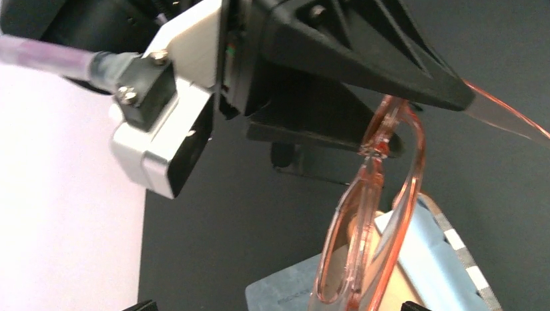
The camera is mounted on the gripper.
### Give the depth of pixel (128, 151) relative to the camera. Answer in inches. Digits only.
4.1

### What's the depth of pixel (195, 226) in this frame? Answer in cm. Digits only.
51.2

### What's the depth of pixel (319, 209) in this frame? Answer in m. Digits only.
0.383

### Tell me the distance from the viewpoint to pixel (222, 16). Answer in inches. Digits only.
4.5

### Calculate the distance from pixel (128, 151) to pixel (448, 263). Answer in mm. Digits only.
282

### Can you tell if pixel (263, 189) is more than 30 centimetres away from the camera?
Yes.

